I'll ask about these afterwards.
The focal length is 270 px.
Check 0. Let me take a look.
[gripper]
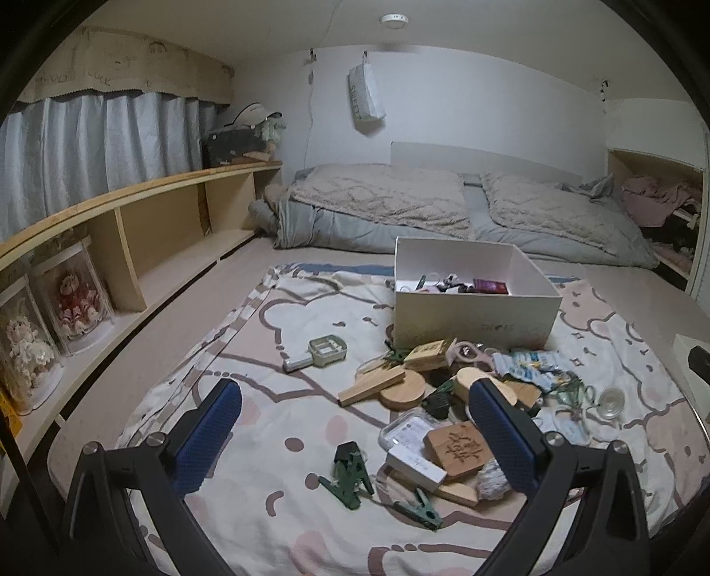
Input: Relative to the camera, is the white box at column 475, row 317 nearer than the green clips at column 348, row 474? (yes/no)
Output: no
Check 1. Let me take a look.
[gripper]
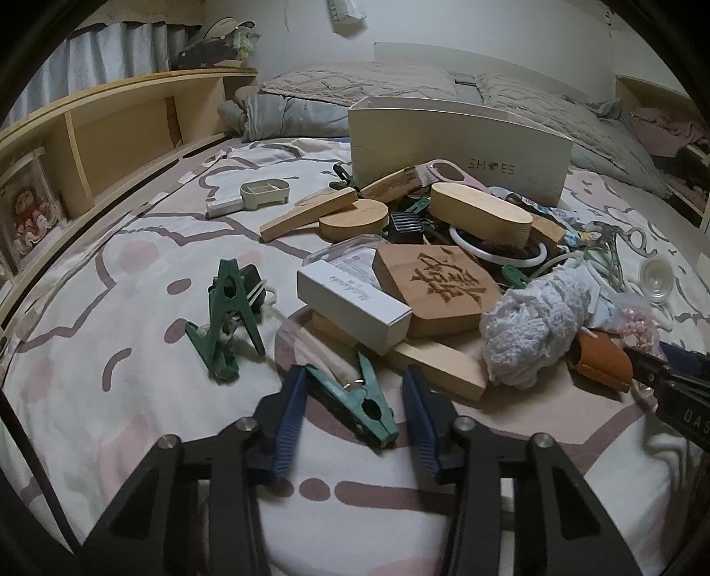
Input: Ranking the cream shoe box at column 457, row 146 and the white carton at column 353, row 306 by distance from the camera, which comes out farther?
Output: the cream shoe box
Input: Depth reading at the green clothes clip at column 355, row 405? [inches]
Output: 4.2in
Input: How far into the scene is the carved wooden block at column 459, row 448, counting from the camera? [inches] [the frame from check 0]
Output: 10.1in
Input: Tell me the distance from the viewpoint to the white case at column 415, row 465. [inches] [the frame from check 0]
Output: 9.2in
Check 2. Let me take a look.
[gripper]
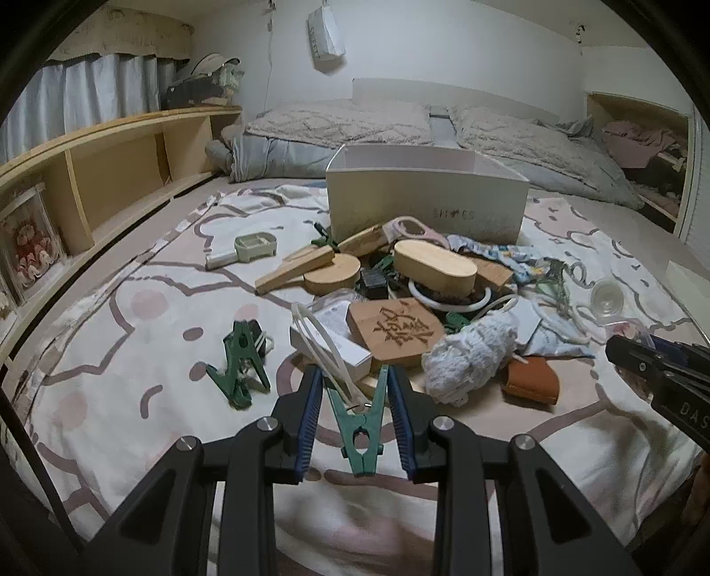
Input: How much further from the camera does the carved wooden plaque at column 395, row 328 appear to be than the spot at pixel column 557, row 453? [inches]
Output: 3.4in
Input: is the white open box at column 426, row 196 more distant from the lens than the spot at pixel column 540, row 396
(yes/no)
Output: yes
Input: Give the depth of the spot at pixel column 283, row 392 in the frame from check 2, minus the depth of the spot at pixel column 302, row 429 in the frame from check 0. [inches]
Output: -5.0in
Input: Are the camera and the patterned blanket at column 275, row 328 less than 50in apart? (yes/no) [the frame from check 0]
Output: yes
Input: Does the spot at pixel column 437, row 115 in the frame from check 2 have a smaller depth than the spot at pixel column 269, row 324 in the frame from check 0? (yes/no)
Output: no
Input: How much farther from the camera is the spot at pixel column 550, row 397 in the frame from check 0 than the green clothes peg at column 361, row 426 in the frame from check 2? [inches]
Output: 8.6in
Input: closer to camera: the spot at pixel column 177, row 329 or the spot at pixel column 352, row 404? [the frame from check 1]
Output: the spot at pixel column 352, row 404
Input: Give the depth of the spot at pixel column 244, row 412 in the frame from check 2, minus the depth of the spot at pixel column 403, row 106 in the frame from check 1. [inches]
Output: -10.7in
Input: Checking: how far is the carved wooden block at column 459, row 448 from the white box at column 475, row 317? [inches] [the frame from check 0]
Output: 8.9in
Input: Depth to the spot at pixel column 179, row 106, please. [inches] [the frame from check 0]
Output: 29.5in
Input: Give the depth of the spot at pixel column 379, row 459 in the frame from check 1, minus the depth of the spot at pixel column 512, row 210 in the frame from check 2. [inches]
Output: -9.9in
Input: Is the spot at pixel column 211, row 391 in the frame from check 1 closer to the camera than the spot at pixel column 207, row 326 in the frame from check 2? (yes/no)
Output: yes
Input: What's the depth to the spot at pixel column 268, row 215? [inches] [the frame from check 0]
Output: 38.6in
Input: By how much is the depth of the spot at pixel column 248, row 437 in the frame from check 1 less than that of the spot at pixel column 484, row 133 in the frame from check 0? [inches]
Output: 39.1in
